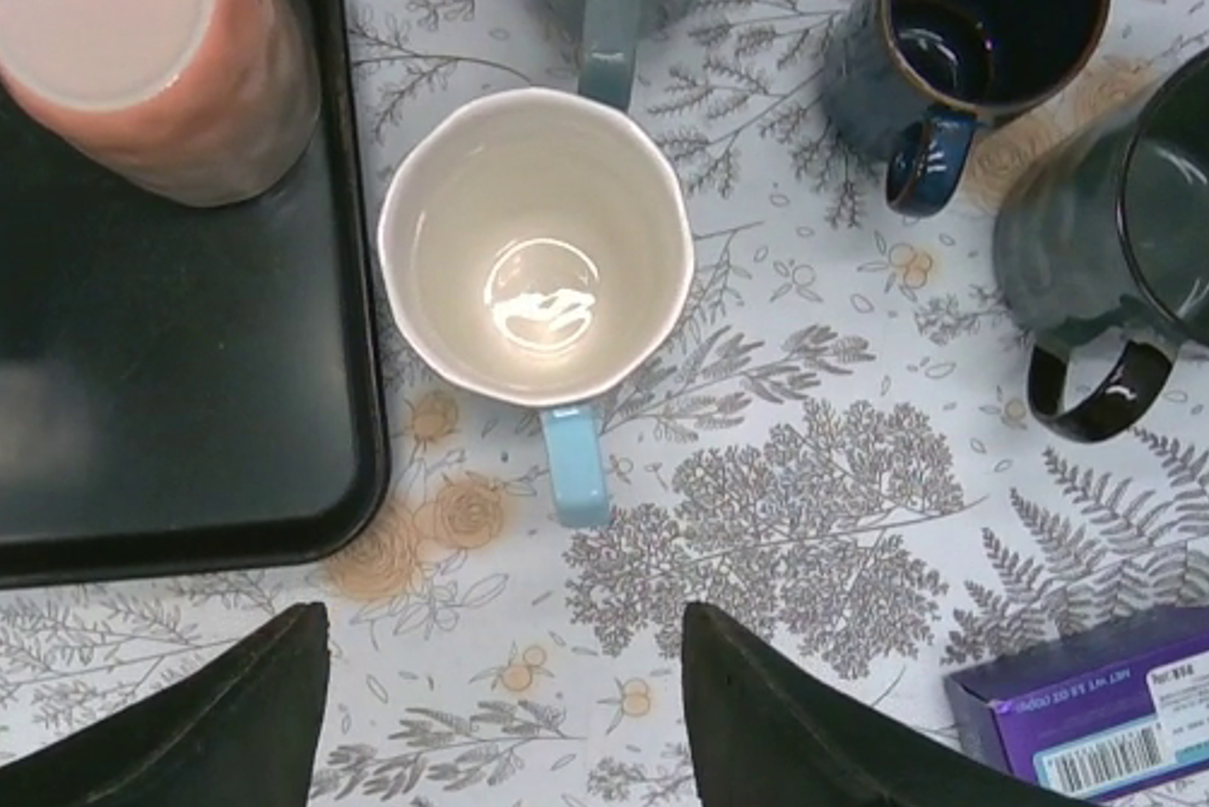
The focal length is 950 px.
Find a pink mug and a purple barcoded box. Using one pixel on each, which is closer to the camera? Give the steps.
Pink mug: pixel (138, 32), depth ≈ 26.9 cm
Purple barcoded box: pixel (1140, 702), depth ≈ 31.9 cm
Comparison: 26.9 < 31.9
Answer: pink mug
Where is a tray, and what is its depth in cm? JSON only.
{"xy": [25, 372], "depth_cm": 37.0}
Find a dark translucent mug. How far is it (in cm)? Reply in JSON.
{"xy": [1181, 177], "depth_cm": 33.5}
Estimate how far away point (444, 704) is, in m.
0.38
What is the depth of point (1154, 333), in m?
0.28
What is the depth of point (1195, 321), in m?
0.33
